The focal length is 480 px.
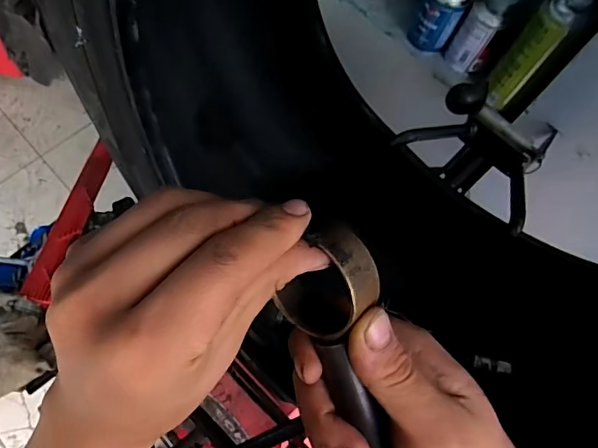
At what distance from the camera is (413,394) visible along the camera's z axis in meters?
0.189

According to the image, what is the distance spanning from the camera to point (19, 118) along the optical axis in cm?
163.6

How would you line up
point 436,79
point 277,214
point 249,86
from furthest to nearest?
point 436,79, point 249,86, point 277,214

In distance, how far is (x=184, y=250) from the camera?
0.151m

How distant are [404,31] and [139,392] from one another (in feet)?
2.560

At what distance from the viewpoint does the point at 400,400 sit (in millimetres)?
188

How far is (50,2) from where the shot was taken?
0.994 feet

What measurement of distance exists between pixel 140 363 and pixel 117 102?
0.925 feet

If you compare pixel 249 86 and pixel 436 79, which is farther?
pixel 436 79

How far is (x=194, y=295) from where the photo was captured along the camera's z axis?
0.462ft

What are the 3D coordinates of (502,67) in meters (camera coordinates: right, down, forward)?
(0.271, -0.212, 0.707)

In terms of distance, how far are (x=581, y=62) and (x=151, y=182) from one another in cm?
51.3

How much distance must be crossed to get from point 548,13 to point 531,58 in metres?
0.051

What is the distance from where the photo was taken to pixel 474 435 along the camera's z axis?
0.610 feet

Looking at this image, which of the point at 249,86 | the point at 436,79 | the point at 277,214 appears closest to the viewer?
the point at 277,214

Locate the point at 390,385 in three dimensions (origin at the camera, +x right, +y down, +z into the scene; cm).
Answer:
(3.4, 6.4, 19.0)

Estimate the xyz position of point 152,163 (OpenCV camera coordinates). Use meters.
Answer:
(-0.127, -0.051, 0.395)

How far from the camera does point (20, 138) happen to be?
5.289 ft

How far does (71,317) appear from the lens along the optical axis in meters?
0.137

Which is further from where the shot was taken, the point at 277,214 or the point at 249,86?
the point at 249,86

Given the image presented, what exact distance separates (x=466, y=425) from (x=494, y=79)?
2.106 ft

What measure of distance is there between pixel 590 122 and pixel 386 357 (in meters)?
0.577
